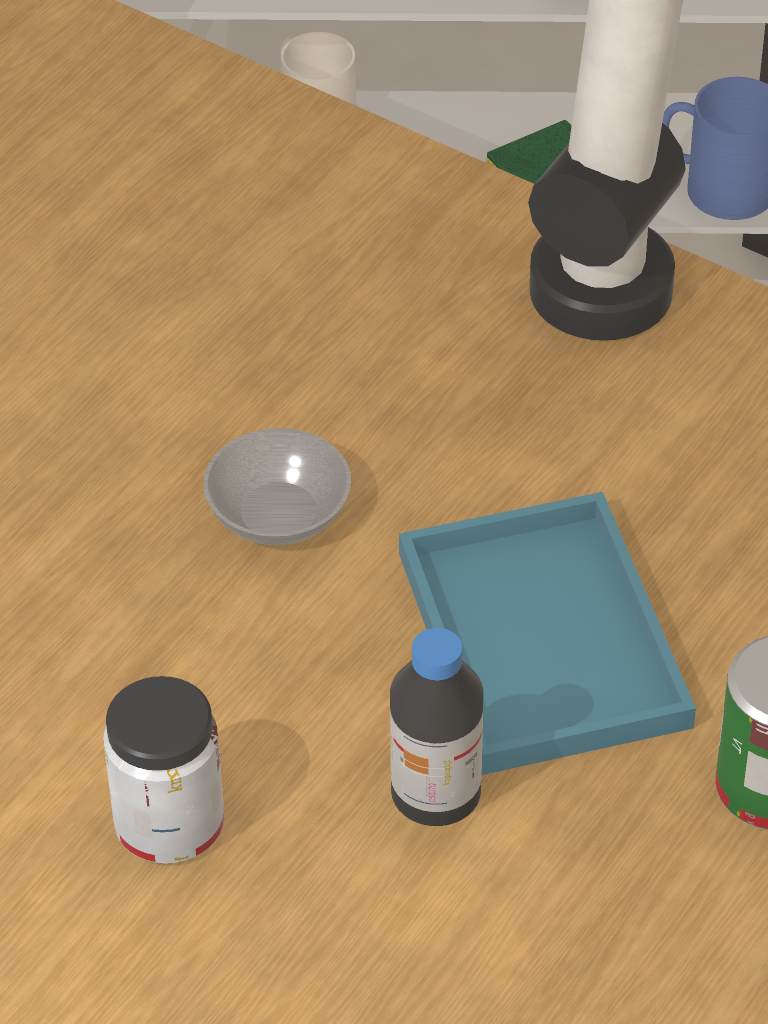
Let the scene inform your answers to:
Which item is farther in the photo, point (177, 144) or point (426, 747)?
point (177, 144)

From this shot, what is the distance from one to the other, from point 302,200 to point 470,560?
384 millimetres

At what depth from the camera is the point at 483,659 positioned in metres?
1.993

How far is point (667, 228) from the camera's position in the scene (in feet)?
10.293

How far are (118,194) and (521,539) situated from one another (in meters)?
0.460

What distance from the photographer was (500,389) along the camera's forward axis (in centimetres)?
216.4

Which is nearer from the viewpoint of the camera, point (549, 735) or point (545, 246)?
point (549, 735)

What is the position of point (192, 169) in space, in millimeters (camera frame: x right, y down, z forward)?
(-146, -261, 2324)

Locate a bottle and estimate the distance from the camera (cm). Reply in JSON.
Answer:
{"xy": [436, 732], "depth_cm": 183.7}

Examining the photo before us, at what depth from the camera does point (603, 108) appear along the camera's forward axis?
2.059 m

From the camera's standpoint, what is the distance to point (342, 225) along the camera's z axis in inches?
89.78

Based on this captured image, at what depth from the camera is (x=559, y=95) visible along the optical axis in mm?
3277

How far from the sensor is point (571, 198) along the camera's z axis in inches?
83.23

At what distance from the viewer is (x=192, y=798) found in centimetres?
184.3

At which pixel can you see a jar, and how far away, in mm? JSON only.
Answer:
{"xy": [164, 769], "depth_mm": 1817}

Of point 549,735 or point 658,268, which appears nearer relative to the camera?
point 549,735

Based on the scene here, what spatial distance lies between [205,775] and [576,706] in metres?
0.266

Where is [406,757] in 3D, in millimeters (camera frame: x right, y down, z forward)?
(14, 150, 1866)

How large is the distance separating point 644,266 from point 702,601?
0.290 meters
